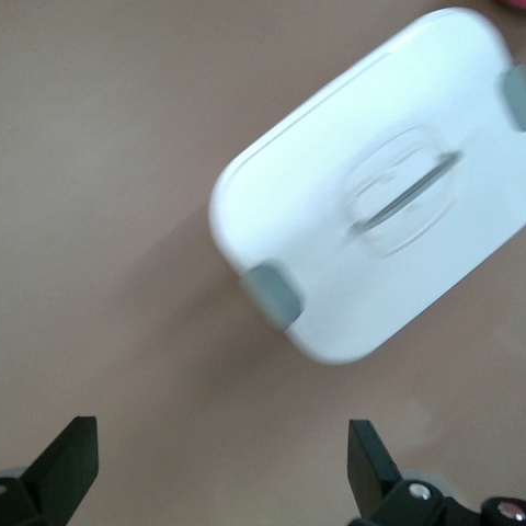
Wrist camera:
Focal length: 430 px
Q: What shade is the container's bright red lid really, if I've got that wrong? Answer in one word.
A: White
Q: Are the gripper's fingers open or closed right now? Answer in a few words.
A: The gripper is open.
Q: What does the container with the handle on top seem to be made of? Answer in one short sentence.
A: It seems to be made of plastic.
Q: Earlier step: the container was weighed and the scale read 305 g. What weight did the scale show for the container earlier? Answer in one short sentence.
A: The scale showed 305 g.
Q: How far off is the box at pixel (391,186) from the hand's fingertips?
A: 12.4 in
